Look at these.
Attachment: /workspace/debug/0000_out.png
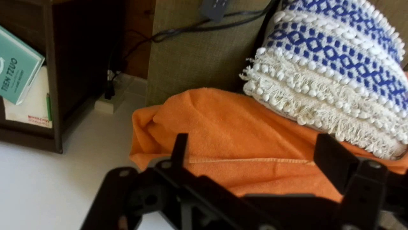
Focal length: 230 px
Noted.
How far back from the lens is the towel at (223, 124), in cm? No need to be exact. 50cm
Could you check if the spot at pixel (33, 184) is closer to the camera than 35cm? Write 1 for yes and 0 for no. 0
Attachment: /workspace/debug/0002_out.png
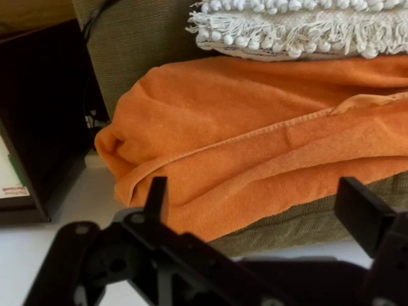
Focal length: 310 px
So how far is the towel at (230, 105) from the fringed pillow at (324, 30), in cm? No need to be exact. 15cm
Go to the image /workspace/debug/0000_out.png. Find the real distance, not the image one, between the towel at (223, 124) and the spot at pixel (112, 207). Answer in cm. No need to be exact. 42cm
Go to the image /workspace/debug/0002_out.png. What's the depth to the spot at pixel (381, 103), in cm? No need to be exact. 43cm
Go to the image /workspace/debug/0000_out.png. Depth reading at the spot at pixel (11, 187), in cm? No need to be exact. 62cm
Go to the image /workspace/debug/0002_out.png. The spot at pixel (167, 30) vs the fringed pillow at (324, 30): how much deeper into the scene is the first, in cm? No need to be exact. 9cm
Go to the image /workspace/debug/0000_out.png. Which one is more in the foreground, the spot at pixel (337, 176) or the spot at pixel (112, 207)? The spot at pixel (112, 207)
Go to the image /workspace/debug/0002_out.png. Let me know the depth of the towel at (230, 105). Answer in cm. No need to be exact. 46cm
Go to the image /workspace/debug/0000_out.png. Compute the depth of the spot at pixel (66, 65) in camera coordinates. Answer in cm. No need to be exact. 60cm
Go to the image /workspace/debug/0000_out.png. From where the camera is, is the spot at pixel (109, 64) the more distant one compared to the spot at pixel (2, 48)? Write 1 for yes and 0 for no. 1
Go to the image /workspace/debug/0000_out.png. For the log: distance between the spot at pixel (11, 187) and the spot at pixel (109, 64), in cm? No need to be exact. 51cm
